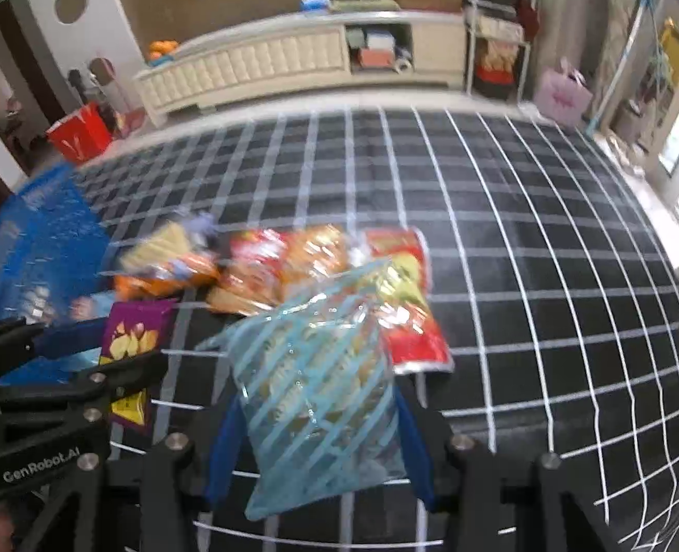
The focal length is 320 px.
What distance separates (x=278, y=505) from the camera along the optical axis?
0.298 ft

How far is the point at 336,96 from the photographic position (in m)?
1.378

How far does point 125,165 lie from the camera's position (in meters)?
0.446

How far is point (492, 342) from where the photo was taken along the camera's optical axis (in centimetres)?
22.3

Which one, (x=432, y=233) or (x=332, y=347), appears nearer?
(x=332, y=347)

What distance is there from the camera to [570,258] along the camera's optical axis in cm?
26.0

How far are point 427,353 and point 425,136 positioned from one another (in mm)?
300

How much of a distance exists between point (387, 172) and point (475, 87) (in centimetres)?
142.4

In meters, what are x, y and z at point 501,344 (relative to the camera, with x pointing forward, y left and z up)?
(0.221, -0.128, -0.051)

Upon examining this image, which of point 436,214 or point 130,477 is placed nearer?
point 130,477

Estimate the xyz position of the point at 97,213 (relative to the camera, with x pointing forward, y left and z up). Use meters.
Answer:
(0.378, 0.369, 0.104)

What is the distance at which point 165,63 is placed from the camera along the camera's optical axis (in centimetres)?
117.9

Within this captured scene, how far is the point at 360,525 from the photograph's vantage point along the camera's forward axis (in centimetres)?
16.0

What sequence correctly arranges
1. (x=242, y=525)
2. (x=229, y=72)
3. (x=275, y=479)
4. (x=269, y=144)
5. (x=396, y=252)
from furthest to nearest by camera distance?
1. (x=229, y=72)
2. (x=269, y=144)
3. (x=396, y=252)
4. (x=242, y=525)
5. (x=275, y=479)

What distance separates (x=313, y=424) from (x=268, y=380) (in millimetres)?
22

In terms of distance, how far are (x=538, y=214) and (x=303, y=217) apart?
0.255 m

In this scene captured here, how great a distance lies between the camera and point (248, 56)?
48.04 inches

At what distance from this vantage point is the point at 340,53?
1.239 metres

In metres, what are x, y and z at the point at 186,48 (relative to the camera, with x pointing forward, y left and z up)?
(1.140, 0.729, 1.158)

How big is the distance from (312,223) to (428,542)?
288 mm

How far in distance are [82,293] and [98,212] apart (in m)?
0.183

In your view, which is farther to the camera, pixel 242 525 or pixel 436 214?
pixel 436 214

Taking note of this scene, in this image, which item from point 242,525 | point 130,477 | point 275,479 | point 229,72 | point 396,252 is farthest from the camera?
point 229,72
